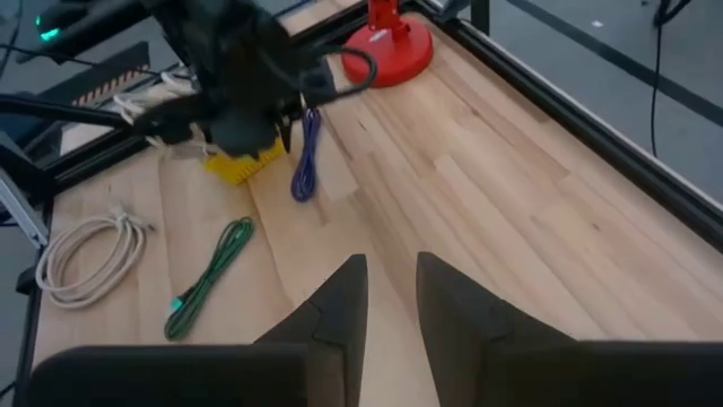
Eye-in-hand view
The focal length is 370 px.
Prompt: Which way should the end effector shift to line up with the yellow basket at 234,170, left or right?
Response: Left.

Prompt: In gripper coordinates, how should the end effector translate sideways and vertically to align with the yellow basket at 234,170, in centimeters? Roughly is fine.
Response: 18 centimeters to the left; 8 centimeters down.

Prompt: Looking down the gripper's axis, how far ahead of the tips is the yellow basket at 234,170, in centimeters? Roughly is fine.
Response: Roughly 39 centimeters.

